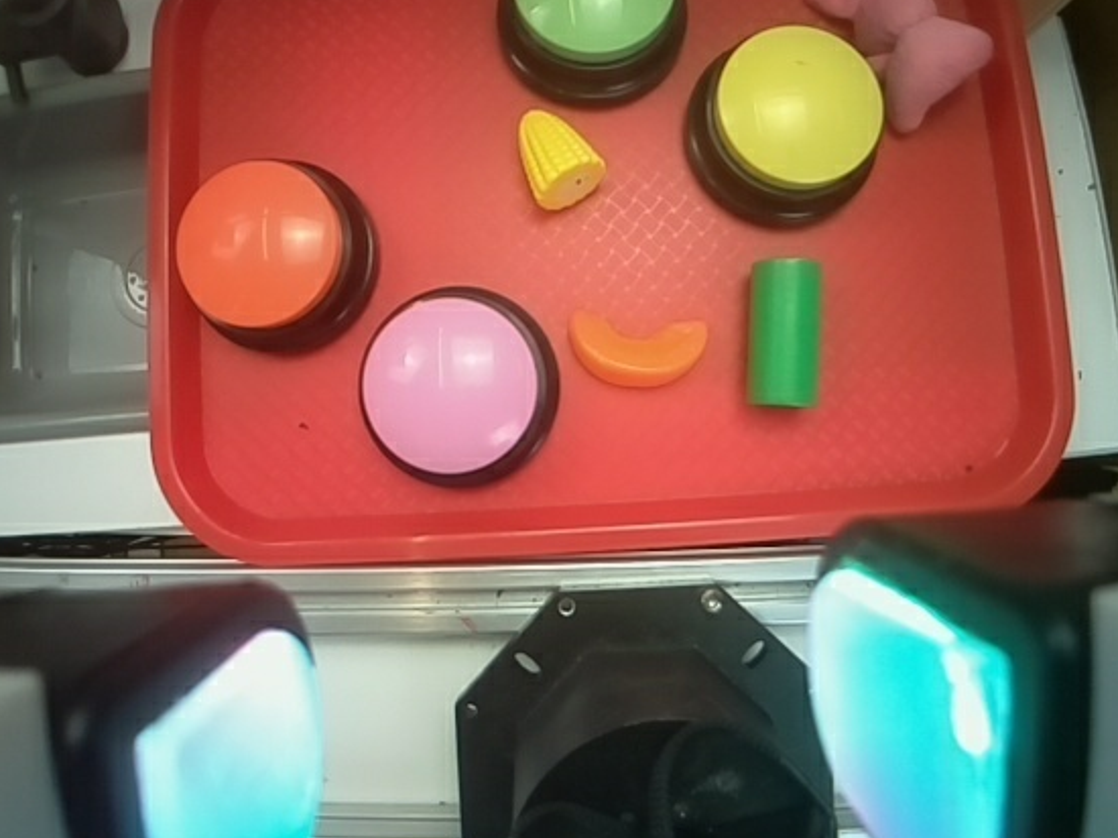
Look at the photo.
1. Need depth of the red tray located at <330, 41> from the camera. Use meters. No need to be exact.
0.31
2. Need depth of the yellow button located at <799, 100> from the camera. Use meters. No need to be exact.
0.27
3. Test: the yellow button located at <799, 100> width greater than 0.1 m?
No
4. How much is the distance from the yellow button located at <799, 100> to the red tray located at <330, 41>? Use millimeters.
217
